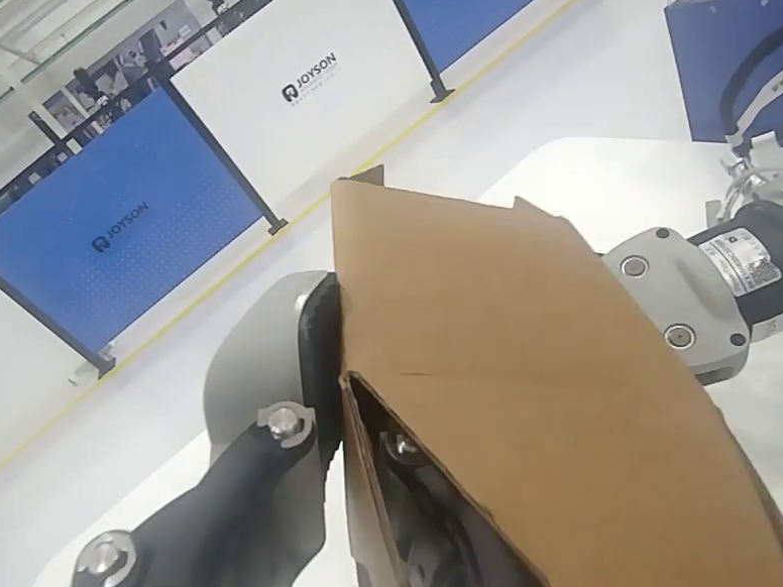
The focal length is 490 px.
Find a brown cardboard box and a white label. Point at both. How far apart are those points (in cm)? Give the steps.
Brown cardboard box: at (593, 471), depth ≈ 7.6 cm
White label: at (737, 253), depth ≈ 20.6 cm
Offset across the image ≈ 14.2 cm
Depth offset = 20.6 − 7.6 = 13.0 cm
Straight-line distance = √(offset across the image² + depth offset²) = √(14.2² + 13.0²) = 19.3 cm
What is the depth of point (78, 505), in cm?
230.0
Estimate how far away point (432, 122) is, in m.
3.115
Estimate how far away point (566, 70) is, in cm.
257.9
